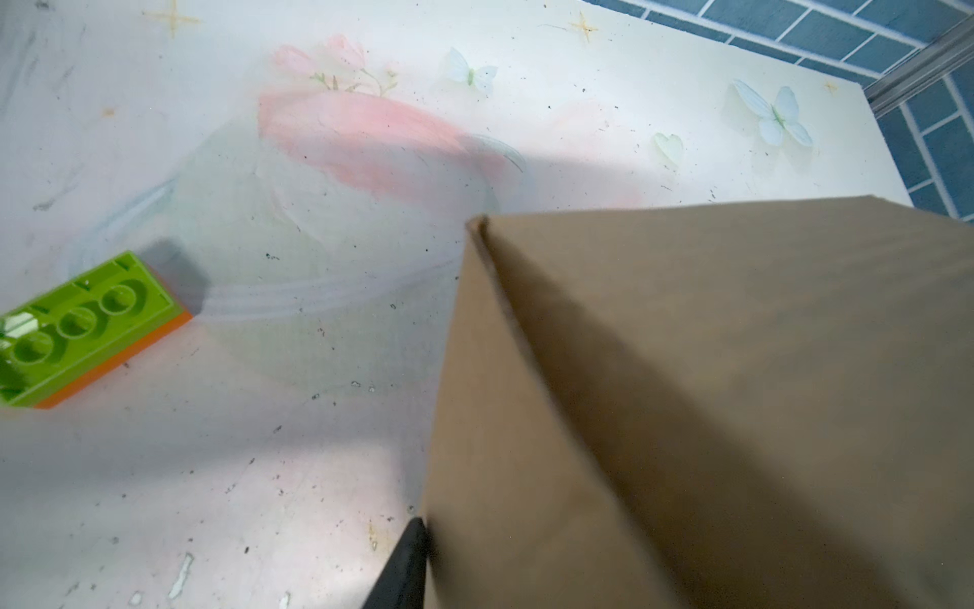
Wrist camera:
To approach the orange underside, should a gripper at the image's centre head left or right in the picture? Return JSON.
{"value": "left"}
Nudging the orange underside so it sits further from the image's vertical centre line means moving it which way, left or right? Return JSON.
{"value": "left"}
